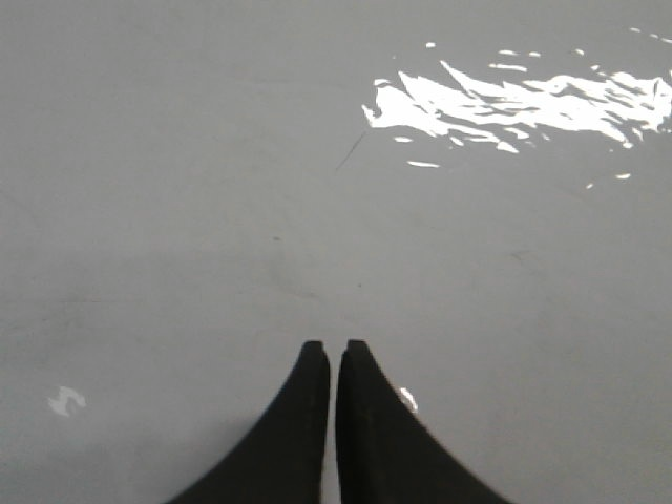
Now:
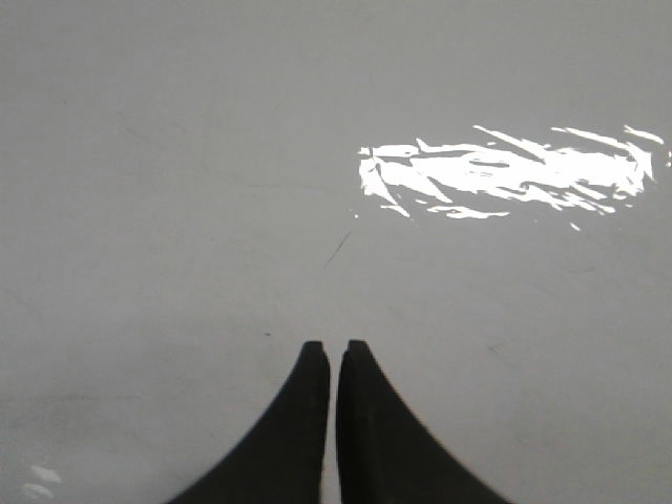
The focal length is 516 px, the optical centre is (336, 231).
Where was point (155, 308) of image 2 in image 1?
[158, 210]
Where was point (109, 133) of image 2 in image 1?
[102, 23]
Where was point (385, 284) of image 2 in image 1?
[402, 189]
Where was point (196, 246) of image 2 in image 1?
[200, 146]
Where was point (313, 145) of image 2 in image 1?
[325, 39]
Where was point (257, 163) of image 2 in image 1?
[264, 58]
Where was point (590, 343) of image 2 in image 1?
[616, 252]
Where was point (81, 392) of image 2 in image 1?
[83, 294]
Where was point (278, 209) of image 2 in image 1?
[287, 109]
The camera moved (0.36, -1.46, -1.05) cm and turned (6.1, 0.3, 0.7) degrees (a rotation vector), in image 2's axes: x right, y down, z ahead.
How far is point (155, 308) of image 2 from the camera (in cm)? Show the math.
In image 1: (158, 210)
Lens distortion: small
Without the rotation = (158, 210) rotated by (-6.1, -0.3, -0.7) degrees = (155, 267)
Disparity in y = 267 - 308 = -41 px
Pixels from centre = 267 - 231 = 36 px
Depth = (focal length * move down - pixels from centre * move ahead) / disparity = (516 * (-1.46) - 36 * (-1.05)) / (-41) = (-753.36 - (-37.8)) / (-41) = -715.56 / (-41) = 17.5 cm
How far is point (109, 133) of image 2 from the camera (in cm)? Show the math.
In image 1: (102, 23)
Lens distortion: small
Without the rotation = (102, 23) rotated by (-6.1, -0.3, -0.7) degrees = (105, 87)
Disparity in y = 87 - 133 = -46 px
Pixels from centre = 87 - 231 = -144 px
Depth = (focal length * move down - pixels from centre * move ahead) / disparity = (516 * (-1.46) - (-144) * (-1.05)) / (-46) = (-753.36 - 151.2) / (-46) = -904.56 / (-46) = 19.7 cm
